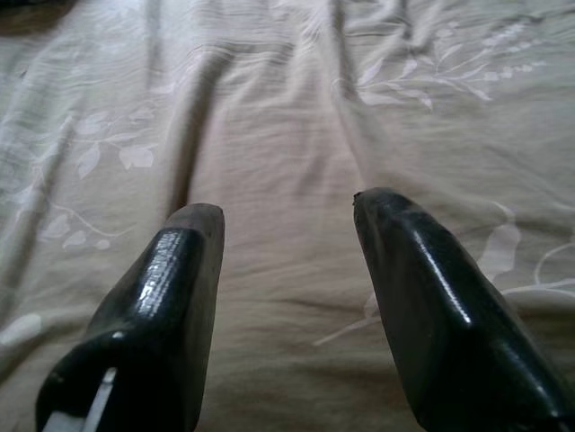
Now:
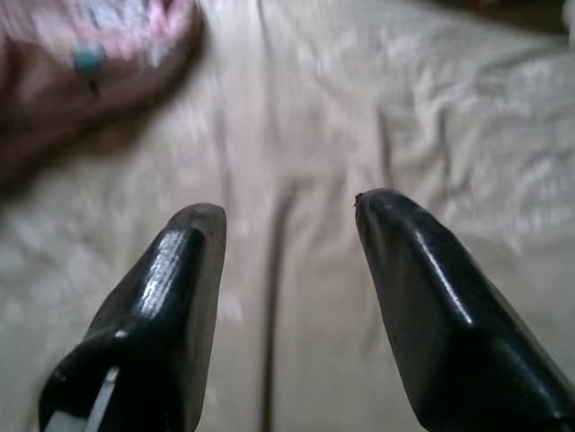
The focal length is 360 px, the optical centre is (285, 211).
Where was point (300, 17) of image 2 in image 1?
out of view
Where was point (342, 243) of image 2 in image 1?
[282, 96]
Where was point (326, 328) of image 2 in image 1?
[254, 171]
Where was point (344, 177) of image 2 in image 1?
[290, 42]
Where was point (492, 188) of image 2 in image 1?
[457, 48]
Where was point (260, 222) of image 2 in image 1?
[188, 82]
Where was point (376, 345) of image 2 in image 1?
[314, 185]
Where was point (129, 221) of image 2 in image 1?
[33, 88]
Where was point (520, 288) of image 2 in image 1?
[487, 129]
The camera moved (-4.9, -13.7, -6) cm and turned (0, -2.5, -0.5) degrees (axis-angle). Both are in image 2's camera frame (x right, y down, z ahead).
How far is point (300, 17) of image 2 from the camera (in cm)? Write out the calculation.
Same point in image 1: out of view, so can't triangulate
Estimated depth: about 67.0 cm
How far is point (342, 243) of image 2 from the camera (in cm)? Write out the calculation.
Same point in image 1: (282, 96)
Lens distortion: small
Corrected for the turn = (282, 96) rotated by (0, 2.5, 0.5) degrees = (299, 96)
Shift in y = 96 - 243 = -147 px
Pixels from centre = 96 - 211 = -115 px
Depth = (focal length * move down - pixels from centre * move ahead) / shift = (360 * (-13.7) - (-115) * (-6)) / (-147) = (-4932 - 690) / (-147) = -5622 / (-147) = 38.2 cm
